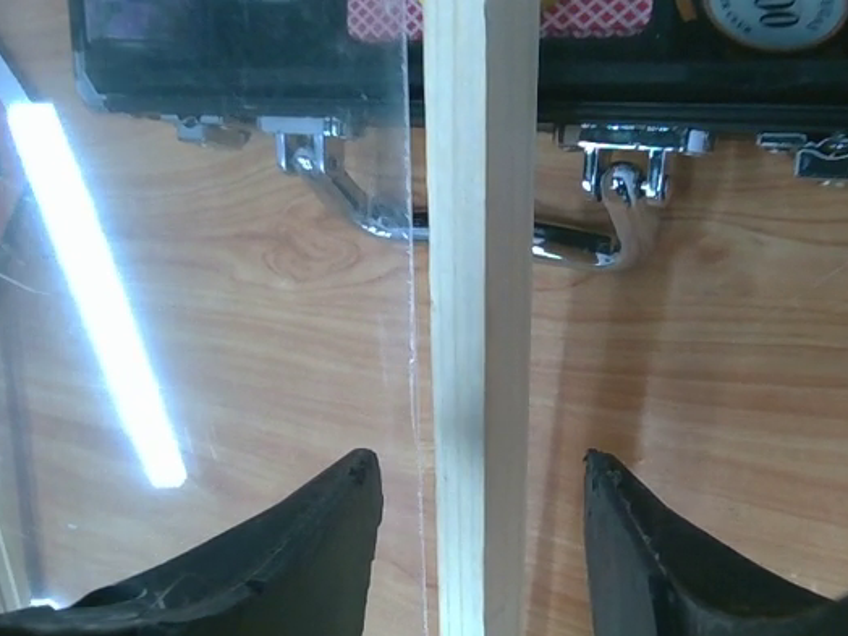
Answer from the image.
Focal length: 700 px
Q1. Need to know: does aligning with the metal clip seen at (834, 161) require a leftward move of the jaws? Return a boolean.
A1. False

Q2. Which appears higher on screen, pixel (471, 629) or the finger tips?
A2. The finger tips

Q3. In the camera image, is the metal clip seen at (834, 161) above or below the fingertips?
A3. Above

